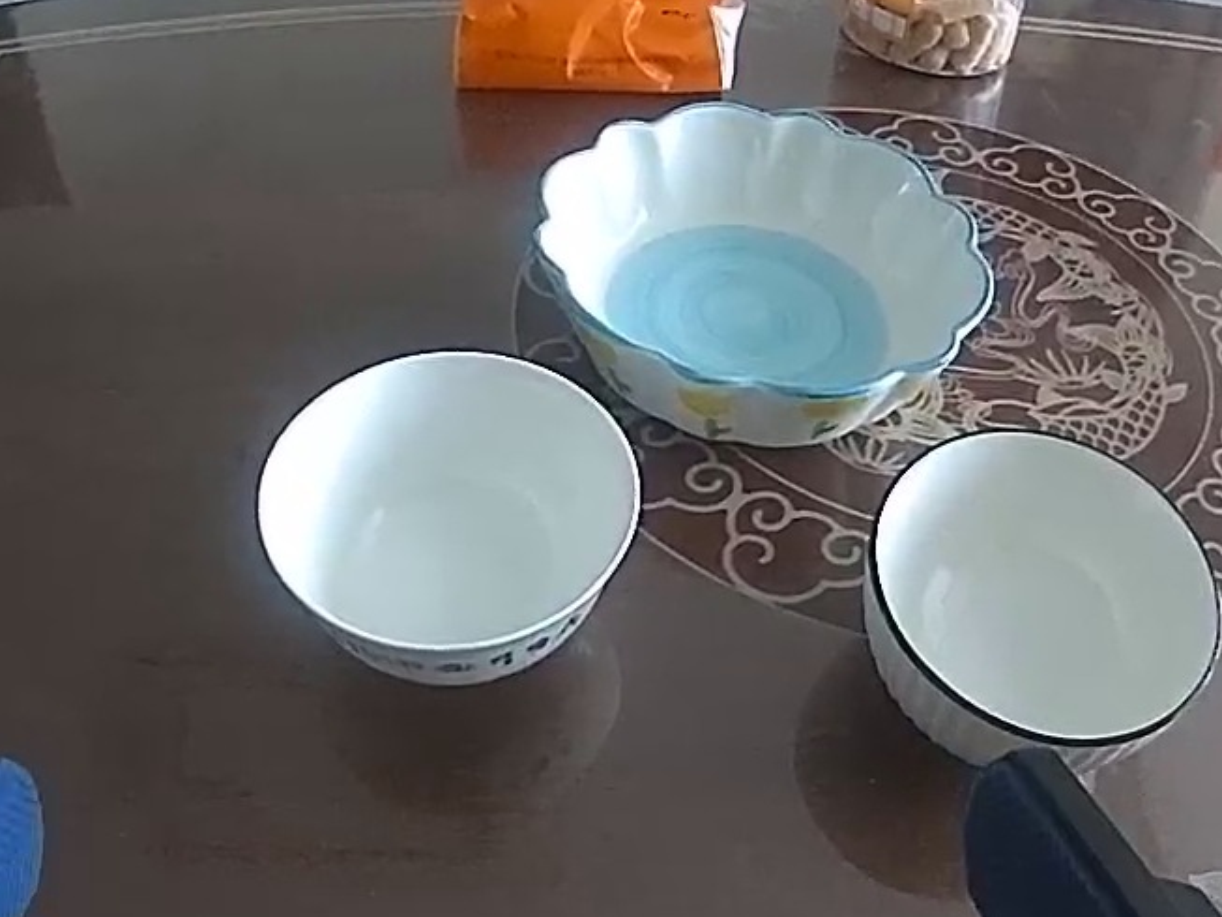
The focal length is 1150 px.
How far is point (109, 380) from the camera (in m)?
0.456
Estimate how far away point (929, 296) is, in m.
0.432
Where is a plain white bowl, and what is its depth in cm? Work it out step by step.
Position in the image: (442, 502)
Endpoints: (329, 629), (572, 386)
Span in the image = sqrt((572 - 329)**2 + (629 - 386)**2) = 344 px
True span ~ 10.8 cm
Depth = focal length * true span / span in the image = 1150 * 10.8 / 344 = 36.1 cm
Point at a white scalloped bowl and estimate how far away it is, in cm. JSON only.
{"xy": [764, 274], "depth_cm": 47.1}
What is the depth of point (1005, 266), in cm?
48.7
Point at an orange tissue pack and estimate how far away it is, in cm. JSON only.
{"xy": [567, 4], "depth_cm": 56.2}
